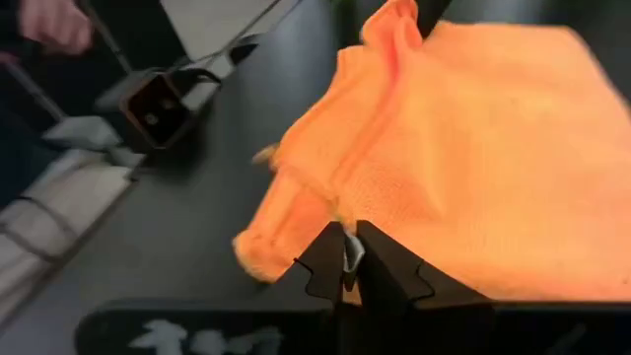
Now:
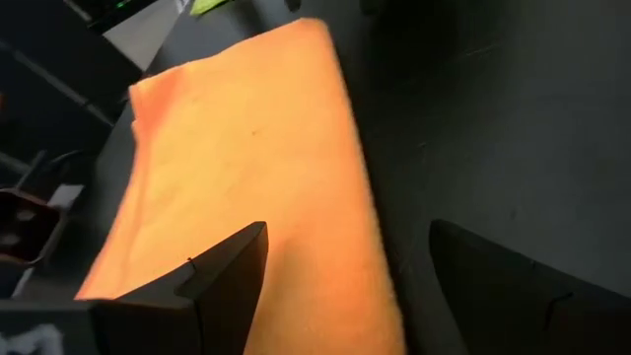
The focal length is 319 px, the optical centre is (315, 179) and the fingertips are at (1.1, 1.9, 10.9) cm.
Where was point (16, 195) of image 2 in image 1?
[165, 82]
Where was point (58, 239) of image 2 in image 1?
[179, 137]
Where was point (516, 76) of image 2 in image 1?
out of view
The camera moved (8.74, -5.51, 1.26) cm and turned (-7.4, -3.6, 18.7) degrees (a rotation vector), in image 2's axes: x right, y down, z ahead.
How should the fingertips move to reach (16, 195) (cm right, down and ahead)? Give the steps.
Same point in image 1: (165, 82)
Lens distortion: small
Corrected for the turn = (165, 82) rotated by (7.4, 3.6, -18.7) degrees = (154, 91)
Parallax in x = 154 - 16 = 138 px
Pixels from centre = 154 - 315 = -161 px
Depth = (focal length × move right - pixels from centre × move ahead) / parallax = (319 × 8.74 - (-161) × 1.26) / 138 = (2788.06 - (-202.86)) / 138 = 2990.92 / 138 = 21.7 cm
Right of the camera ≈ -20.6 cm
Down from the camera ≈ 1.1 cm
From the fingertips = (right, down, depth) - fingertips = (-20.6, 1.1, 21.7) - (1.1, 1.9, 10.9) = (-21.7, -0.8, 10.8) cm
Between the fingers? no
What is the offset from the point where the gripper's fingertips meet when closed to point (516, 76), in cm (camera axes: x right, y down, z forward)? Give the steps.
Same point in image 1: out of view, so can't triangulate
Depth ≈ 11.6 cm
Right of the camera = (x - centre x) × depth / focal length = (516 - 315) × 11.6 / 319 = 7.3 cm
Down from the camera = (y - centre y) × depth / focal length = (76 - 179) × 11.6 / 319 = -3.7 cm
From the fingertips = (right, down, depth) - fingertips = (7.3, -3.7, 11.6) - (1.1, 1.9, 10.9) = (6.2, -5.6, 0.7) cm
Between the fingers? no
